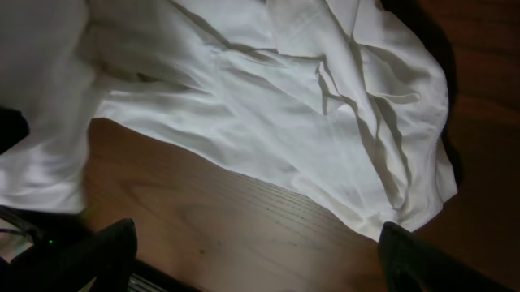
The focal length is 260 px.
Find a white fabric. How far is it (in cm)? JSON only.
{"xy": [293, 88], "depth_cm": 20.7}
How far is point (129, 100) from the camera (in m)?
0.276
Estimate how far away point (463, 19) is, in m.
0.175
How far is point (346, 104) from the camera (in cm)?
19.6
